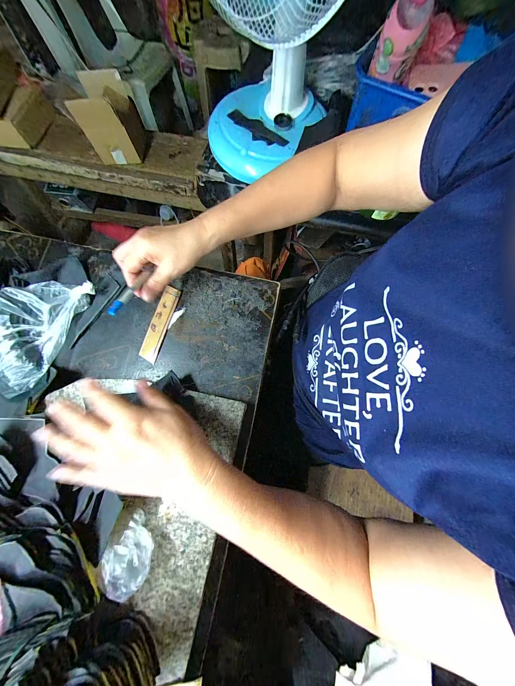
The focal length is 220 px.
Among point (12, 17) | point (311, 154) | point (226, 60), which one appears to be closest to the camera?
point (311, 154)

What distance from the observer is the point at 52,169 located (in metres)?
0.835

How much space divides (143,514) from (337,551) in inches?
8.01

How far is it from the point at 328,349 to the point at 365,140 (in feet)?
0.816

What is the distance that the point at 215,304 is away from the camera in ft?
1.105

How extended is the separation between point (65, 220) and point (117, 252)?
1298 millimetres

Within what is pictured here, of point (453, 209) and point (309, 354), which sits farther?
point (309, 354)

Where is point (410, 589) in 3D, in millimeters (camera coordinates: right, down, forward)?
(133, 216, 193)

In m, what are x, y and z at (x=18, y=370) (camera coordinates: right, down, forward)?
(-0.315, 0.036, 0.291)

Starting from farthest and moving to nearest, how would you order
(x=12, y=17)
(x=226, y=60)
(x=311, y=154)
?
(x=12, y=17) > (x=226, y=60) > (x=311, y=154)

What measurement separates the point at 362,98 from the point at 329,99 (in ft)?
0.567

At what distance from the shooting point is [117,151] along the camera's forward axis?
2.407 ft

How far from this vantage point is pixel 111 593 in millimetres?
213

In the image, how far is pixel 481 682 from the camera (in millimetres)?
145

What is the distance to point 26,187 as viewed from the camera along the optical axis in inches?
40.02

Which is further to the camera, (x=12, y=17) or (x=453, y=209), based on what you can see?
(x=12, y=17)

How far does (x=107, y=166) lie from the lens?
2.586 ft

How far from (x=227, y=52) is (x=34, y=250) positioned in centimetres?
146.2

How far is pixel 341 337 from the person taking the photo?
261mm

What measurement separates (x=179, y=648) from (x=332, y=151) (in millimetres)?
574

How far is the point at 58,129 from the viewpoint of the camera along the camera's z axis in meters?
0.802

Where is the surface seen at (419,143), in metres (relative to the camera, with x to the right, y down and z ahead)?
(0.155, -0.191, 0.211)

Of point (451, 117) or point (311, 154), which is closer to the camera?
point (451, 117)
